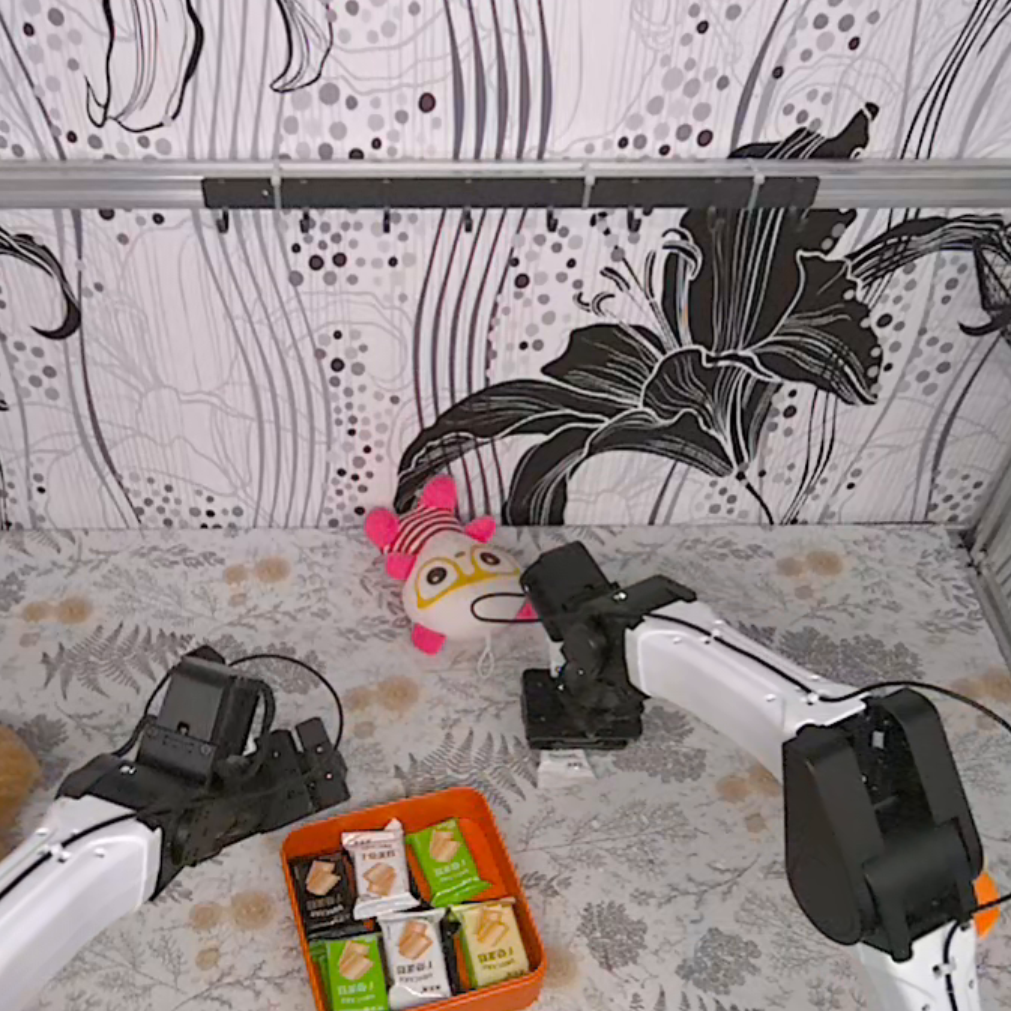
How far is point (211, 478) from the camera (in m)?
1.21
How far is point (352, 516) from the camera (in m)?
1.25
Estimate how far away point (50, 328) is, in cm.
107.0
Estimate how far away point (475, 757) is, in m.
1.06
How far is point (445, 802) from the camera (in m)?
1.01
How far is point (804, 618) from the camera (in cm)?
116.6
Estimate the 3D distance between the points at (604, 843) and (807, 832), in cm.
38.4
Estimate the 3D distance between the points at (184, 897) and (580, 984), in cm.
34.8
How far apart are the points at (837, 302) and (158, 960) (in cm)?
87.4
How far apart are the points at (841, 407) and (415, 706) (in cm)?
55.0
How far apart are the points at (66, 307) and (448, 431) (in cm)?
40.4
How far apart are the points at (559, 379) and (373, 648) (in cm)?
33.5
